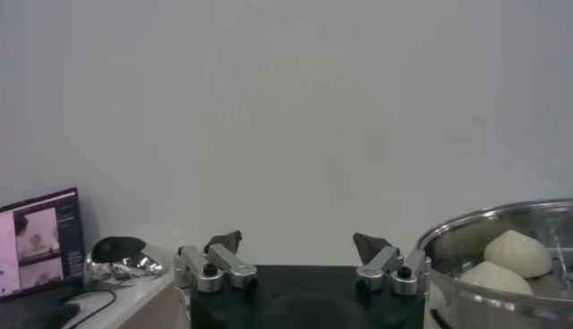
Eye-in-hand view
Question: What's the distance from my viewpoint to pixel (x=524, y=71), in cm? Round it. Reply in plain English.
Answer: Measured from the camera, pixel (x=524, y=71) is 62 cm away.

Question: What distance is pixel (x=556, y=21) from the camera at, in cm? Round it. Reply in plain English.
Answer: Pixel (x=556, y=21) has a depth from the camera of 61 cm.

Question: How far into the scene is pixel (x=246, y=257), counting from the camera, in cm? Round it. Reply in plain English.
Answer: Pixel (x=246, y=257) is at a depth of 73 cm.

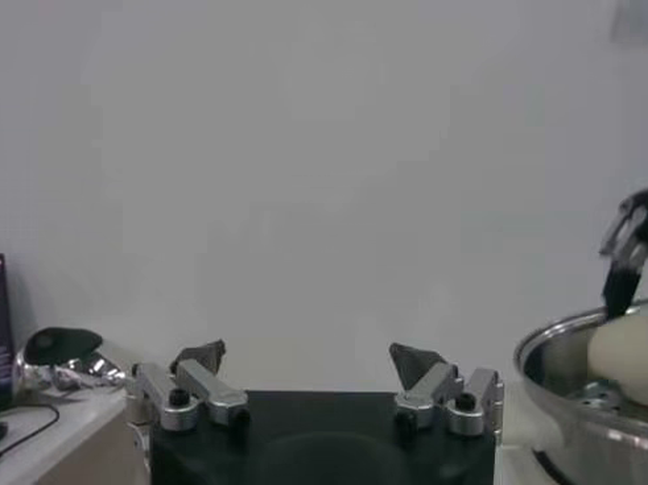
Question: What's the distance from my viewpoint to pixel (x=143, y=309), in cm? Round it. Reply in plain English.
Answer: Measured from the camera, pixel (x=143, y=309) is 73 cm away.

Question: What distance is pixel (x=111, y=214) from the camera at, in cm? Round it. Reply in plain English.
Answer: Pixel (x=111, y=214) has a depth from the camera of 73 cm.

Question: How far into the scene is pixel (x=244, y=186), counting from the camera, in cm? Round it. Reply in plain English.
Answer: Pixel (x=244, y=186) is at a depth of 70 cm.

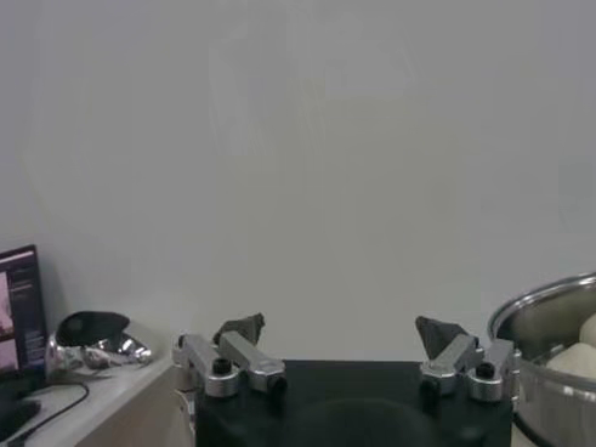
Question: What's the distance from my viewpoint to pixel (x=367, y=34), in cm? Round it. Reply in plain English.
Answer: Measured from the camera, pixel (x=367, y=34) is 68 cm away.

Question: What distance is pixel (x=584, y=111) from the camera at, in cm? Round it. Reply in plain English.
Answer: Pixel (x=584, y=111) has a depth from the camera of 61 cm.

Question: How far into the scene is pixel (x=226, y=305), counting from the camera, in cm? Round it. Reply in plain English.
Answer: Pixel (x=226, y=305) is at a depth of 75 cm.

